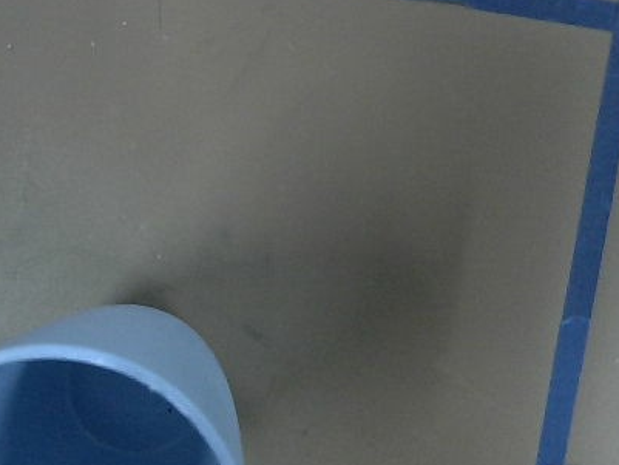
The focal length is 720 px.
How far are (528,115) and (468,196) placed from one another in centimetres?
3.3

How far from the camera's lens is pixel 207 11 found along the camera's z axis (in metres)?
0.233

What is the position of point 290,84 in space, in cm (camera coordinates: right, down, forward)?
(-0.6, -4.9, 23.7)

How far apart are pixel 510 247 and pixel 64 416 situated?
0.160 m

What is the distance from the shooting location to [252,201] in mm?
240

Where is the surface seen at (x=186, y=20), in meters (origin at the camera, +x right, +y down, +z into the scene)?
(-0.040, -0.069, 0.233)

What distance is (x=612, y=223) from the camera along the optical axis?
249 mm

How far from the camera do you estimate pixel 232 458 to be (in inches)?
5.64

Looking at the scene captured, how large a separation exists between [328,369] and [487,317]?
0.057 metres

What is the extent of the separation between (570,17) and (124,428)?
0.203 meters

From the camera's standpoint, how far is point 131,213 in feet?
0.778

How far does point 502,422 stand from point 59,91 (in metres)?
0.187

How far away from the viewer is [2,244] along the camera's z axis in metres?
0.235

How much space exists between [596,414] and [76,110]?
0.205m

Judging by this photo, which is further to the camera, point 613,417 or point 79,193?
point 613,417

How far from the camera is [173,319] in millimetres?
236

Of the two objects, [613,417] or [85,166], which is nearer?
[85,166]

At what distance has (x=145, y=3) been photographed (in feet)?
0.759

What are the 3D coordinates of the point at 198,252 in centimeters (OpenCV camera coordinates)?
(-3.7, 0.7, 24.0)

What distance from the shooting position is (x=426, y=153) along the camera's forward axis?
0.242 meters
